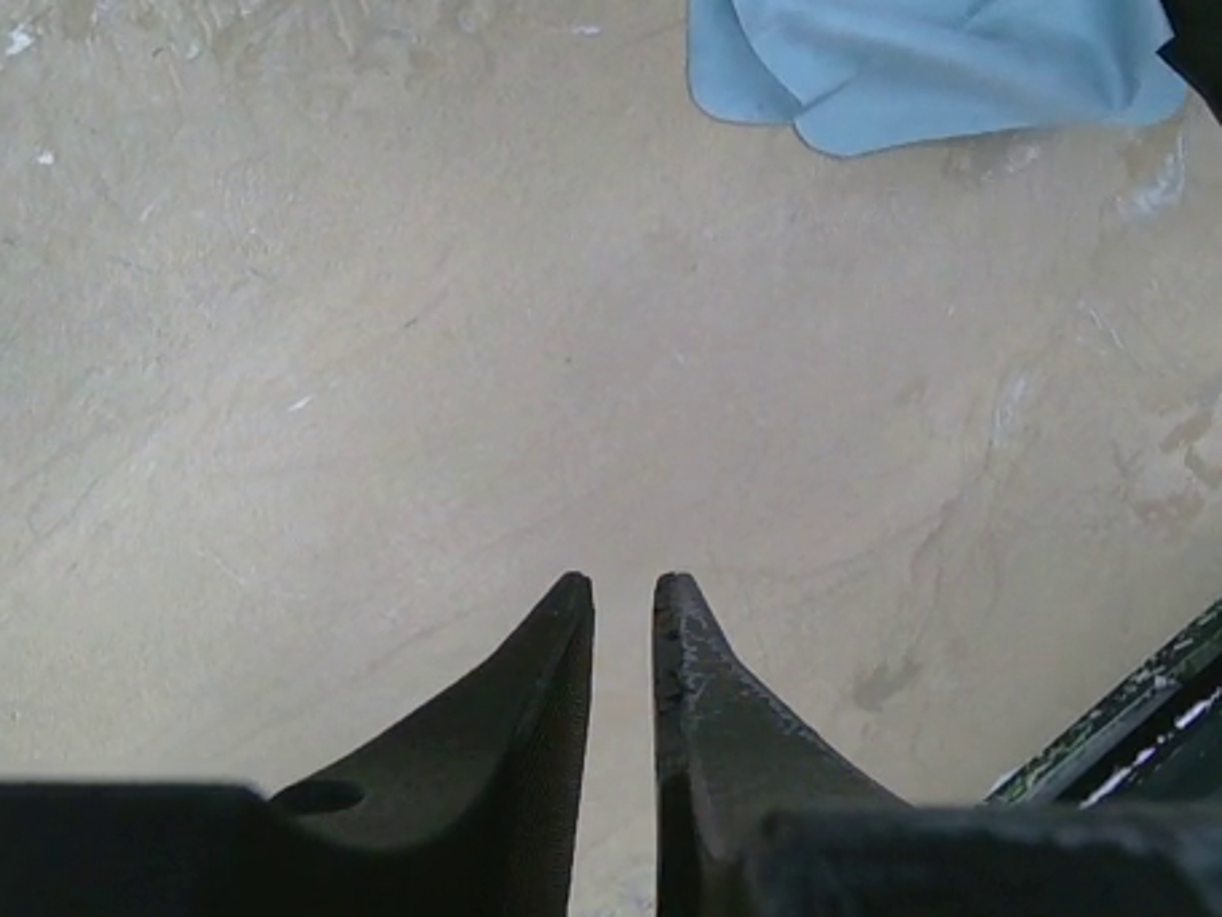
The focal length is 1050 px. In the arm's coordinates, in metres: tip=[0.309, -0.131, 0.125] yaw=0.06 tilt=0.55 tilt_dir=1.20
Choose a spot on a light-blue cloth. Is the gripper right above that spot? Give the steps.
Light-blue cloth: pixel (874, 12)
Spot straight below the gripper: (526, 381)
Offset right in the picture: about 0.082 m
Offset up in the picture: about 0.084 m
Picture right, in the arm's axes = (cos(yaw), sin(yaw)) = (cos(0.06), sin(0.06)) = (0.998, 0.060)
Picture up, in the arm's axes = (-sin(yaw), cos(yaw)) = (-0.060, 0.998)
Move = offset right * picture right + offset up * picture up = 0.082 * (0.998, 0.060) + 0.084 * (-0.060, 0.998) = (0.077, 0.089) m
Goal = tip + move = (0.309, -0.131) + (0.077, 0.089) = (0.386, -0.042) m
Length of the move = sqrt(0.077^2 + 0.089^2) = 0.118 m
Lined up (within 0.02 m)? 0.118 >= 0.02, so no
